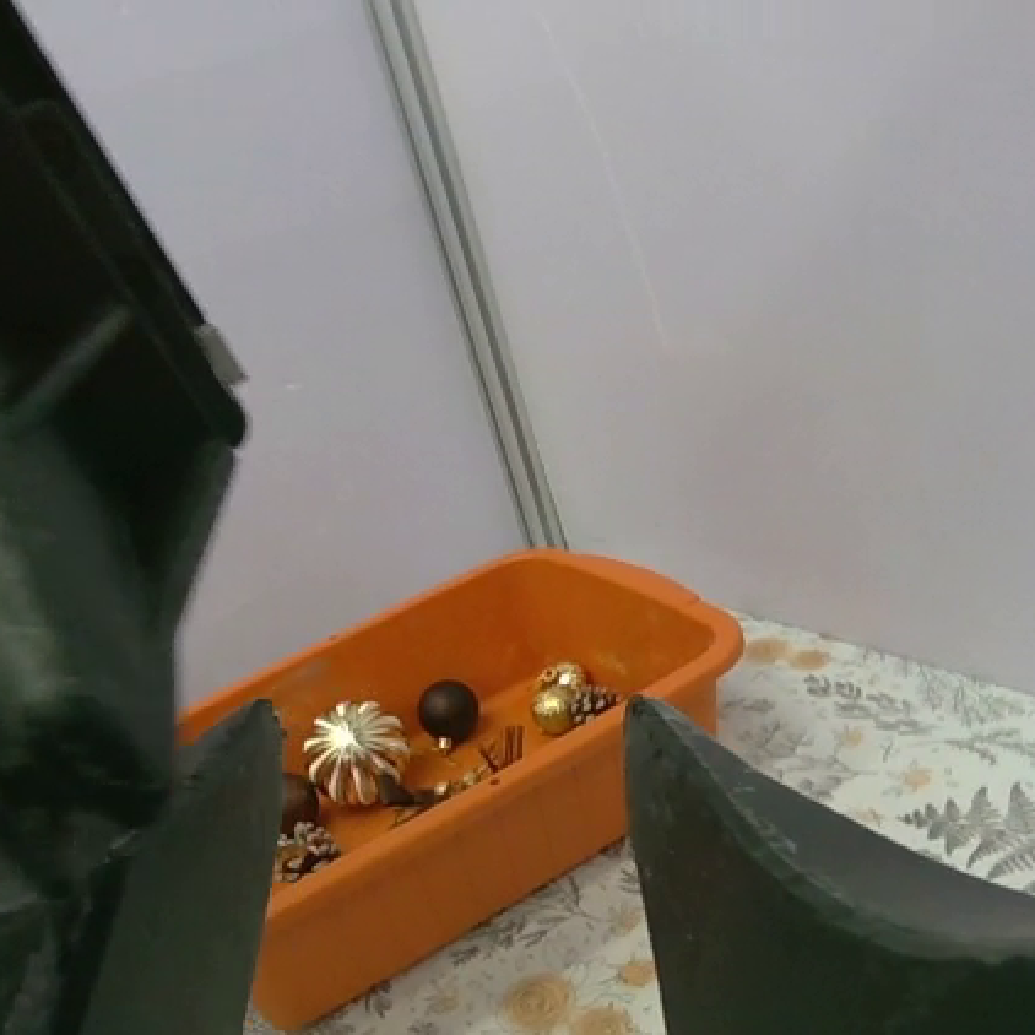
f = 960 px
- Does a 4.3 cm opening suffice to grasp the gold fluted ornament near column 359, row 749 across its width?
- No.
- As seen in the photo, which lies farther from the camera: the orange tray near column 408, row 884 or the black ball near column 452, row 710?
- The black ball.
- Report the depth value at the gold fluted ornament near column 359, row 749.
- Approximately 66.7 cm.
